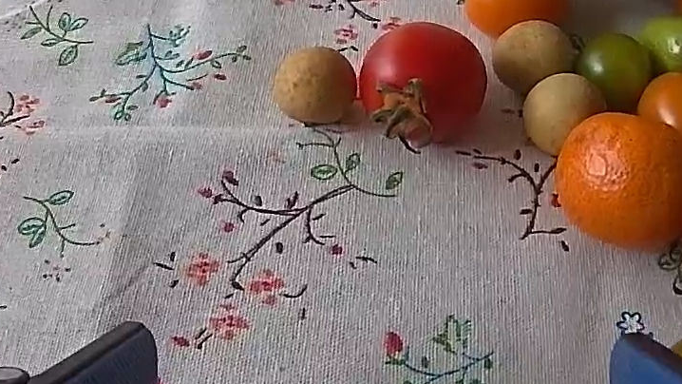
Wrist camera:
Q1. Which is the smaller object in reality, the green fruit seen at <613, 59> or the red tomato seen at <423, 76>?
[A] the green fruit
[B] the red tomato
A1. [A]

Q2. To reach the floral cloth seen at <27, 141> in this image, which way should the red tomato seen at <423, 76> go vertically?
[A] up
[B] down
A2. [B]

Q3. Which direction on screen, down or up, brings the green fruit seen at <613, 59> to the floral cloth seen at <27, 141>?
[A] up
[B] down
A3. [B]

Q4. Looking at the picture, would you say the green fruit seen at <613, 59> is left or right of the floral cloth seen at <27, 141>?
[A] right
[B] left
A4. [A]

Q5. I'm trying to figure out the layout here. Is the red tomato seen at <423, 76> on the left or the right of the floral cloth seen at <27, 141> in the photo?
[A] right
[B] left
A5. [A]

